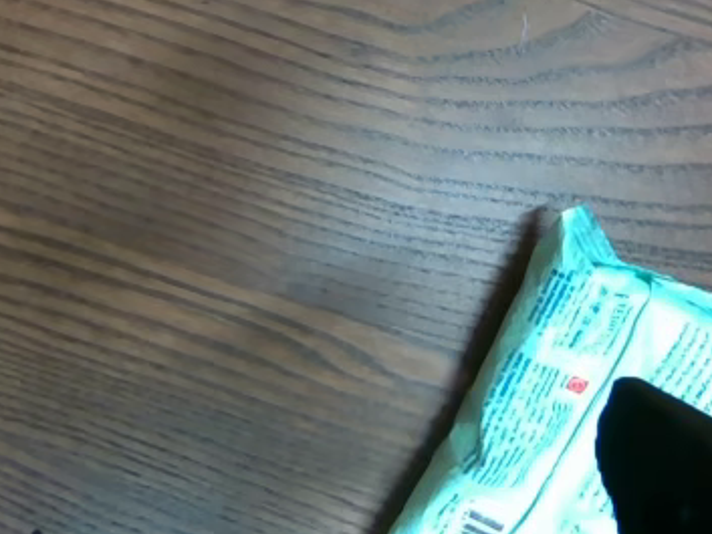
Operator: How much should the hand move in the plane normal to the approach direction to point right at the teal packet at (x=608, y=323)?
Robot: Right by 9.2 centimetres, down by 4.5 centimetres.
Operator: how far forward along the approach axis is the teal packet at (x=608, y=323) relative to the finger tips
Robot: 7.4 centimetres.
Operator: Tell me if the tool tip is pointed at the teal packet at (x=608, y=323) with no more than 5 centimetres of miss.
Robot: No.
